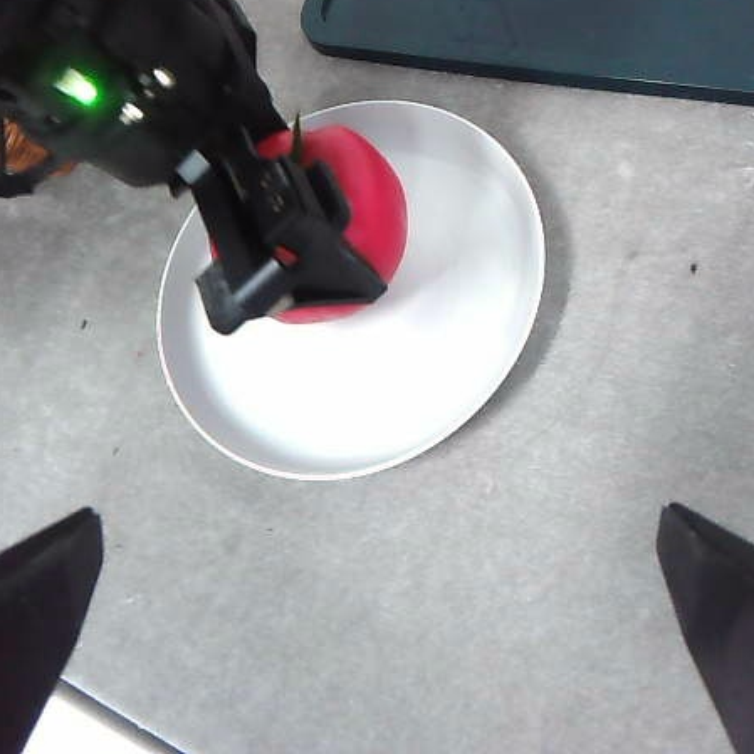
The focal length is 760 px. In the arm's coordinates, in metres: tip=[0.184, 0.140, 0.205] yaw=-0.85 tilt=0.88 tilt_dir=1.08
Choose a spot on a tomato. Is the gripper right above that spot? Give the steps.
Tomato: pixel (363, 200)
Where the gripper would land: (572, 627)
Error right in the image ≈ -0.055 m
Error up in the image ≈ 0.155 m
Image right, in the arm's axes = (cos(yaw), sin(yaw)) = (cos(-0.85), sin(-0.85)) = (0.660, -0.751)
Image up, in the arm's axes = (-sin(yaw), cos(yaw)) = (0.751, 0.660)
Move = error right · image right + error up · image up = -0.055 · (0.660, -0.751) + 0.155 · (0.751, 0.660) = (0.080, 0.144) m
Target = tip + move = (0.184, 0.140) + (0.080, 0.144) = (0.264, 0.284) m
Distance to move = √(0.080² + 0.144²) = 0.165 m
Lined up (within 0.02 m)? 0.165 ≥ 0.02, so no
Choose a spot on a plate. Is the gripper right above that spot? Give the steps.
Plate: pixel (383, 385)
Where the gripper would land: (572, 627)
Error right in the image ≈ -0.070 m
Error up in the image ≈ 0.100 m
Image right, in the arm's axes = (cos(yaw), sin(yaw)) = (cos(-0.85), sin(-0.85)) = (0.660, -0.751)
Image up, in the arm's axes = (-sin(yaw), cos(yaw)) = (0.751, 0.660)
Move = error right · image right + error up · image up = -0.070 · (0.660, -0.751) + 0.100 · (0.751, 0.660) = (0.029, 0.119) m
Target = tip + move = (0.184, 0.140) + (0.029, 0.119) = (0.213, 0.259) m
Distance to move = √(0.029² + 0.119²) = 0.122 m
Lined up (within 0.02 m)? 0.122 ≥ 0.02, so no
